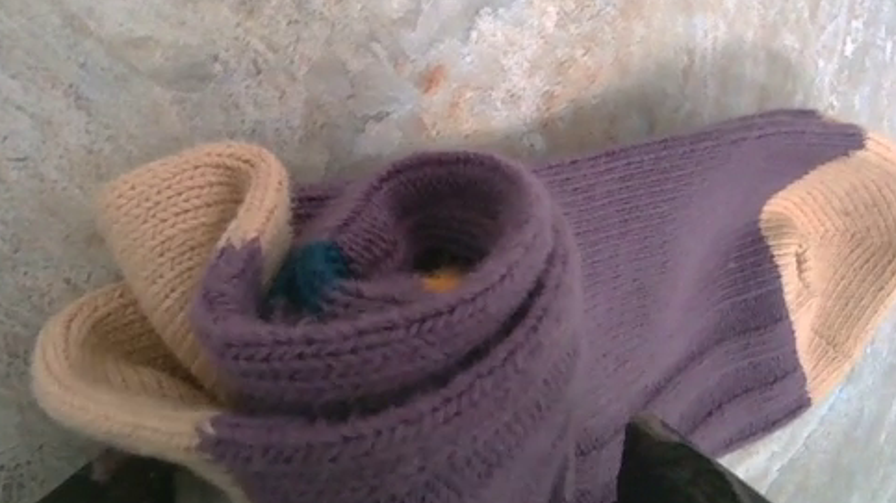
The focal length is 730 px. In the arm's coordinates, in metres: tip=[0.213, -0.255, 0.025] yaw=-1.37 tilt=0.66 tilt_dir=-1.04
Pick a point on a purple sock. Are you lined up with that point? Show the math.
Purple sock: pixel (425, 372)
Going straight down, the gripper lands at: (395, 458)
Gap right in the image ~ -0.006 m, ignoring height (the point only appears right of the landing spot because of the viewpoint)
Gap up in the image ~ 0.022 m
Image right, in the arm's axes = (cos(yaw), sin(yaw)) = (cos(-1.37), sin(-1.37)) = (0.199, -0.980)
Image up, in the arm's axes = (-sin(yaw), cos(yaw)) = (0.980, 0.199)
Move = gap right * image right + gap up * image up = -0.006 * (0.199, -0.980) + 0.022 * (0.980, 0.199) = (0.020, 0.010) m
Goal = tip + move = (0.213, -0.255) + (0.020, 0.010) = (0.233, -0.245) m
Length of the move = sqrt(0.020**2 + 0.010**2) = 0.022 m
Lined up (within 0.02 m)? 0.022 >= 0.02, so no
